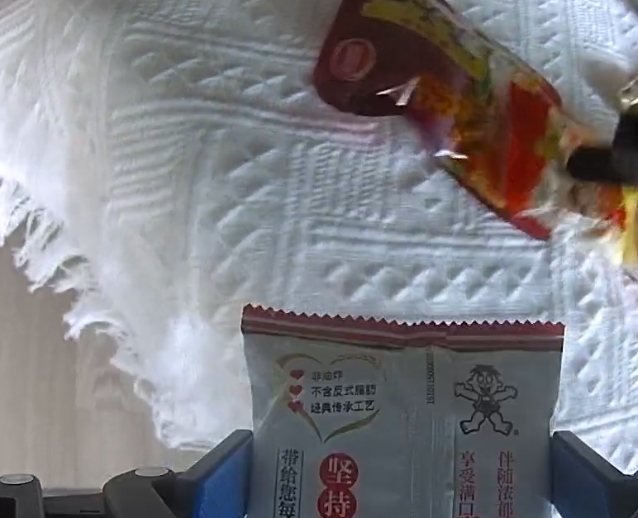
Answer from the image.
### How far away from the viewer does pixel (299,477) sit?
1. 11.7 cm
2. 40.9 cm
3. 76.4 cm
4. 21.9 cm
1.

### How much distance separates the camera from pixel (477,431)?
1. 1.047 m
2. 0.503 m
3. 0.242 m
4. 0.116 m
4.

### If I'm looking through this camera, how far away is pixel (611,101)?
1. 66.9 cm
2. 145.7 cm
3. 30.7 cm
3.

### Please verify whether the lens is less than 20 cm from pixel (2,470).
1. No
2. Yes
1.

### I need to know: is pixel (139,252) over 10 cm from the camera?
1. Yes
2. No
1.

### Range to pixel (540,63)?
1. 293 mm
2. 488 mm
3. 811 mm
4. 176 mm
1.

